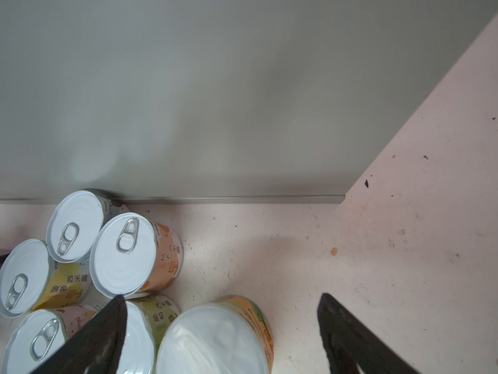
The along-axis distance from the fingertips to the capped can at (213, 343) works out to 1.7 cm.
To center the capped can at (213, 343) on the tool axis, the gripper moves 0.2 cm left and 6.0 cm down.
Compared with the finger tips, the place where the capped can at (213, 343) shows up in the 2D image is lower.
